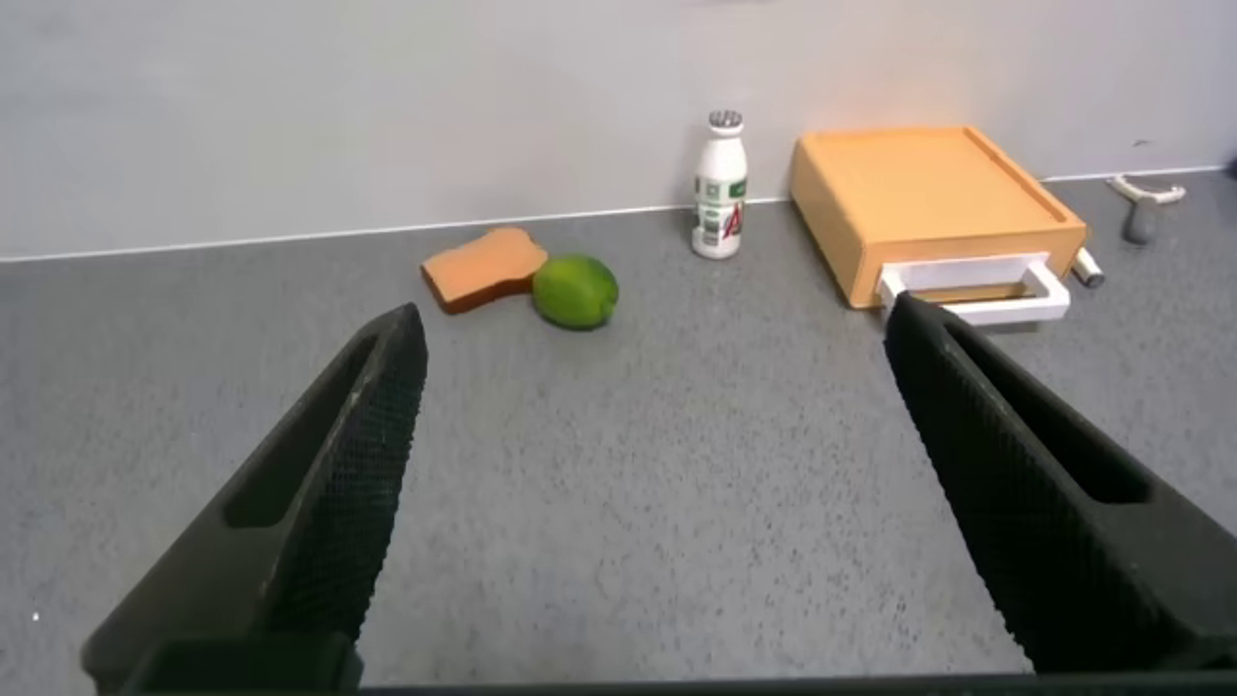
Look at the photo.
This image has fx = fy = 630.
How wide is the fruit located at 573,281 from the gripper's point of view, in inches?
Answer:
That'd be about 3.1in.
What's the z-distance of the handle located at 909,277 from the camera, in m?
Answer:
Estimated at 0.550m.
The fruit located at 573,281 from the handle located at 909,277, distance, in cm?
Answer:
Roughly 29.7cm in a straight line.
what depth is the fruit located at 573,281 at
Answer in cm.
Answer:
It's about 55.1cm away.
